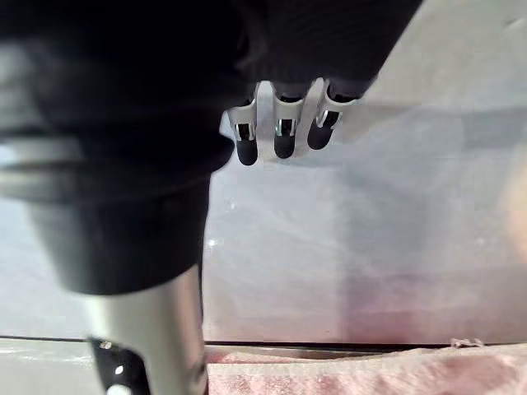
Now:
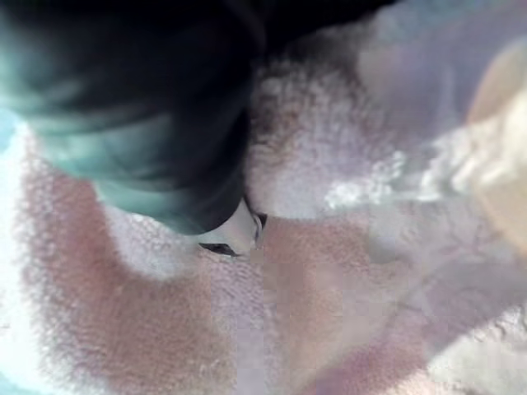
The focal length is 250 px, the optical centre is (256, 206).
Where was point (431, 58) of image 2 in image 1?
out of view
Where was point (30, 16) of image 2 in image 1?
on the gripper
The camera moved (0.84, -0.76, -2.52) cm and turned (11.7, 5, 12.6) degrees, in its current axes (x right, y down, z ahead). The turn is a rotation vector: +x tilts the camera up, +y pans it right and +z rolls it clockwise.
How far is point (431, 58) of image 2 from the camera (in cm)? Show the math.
In image 1: out of view, so can't triangulate
Estimated depth ≈ 7.9 cm
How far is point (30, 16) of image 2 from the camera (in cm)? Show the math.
In image 1: it moves with the camera, so can't triangulate
Estimated depth ≈ 3.2 cm
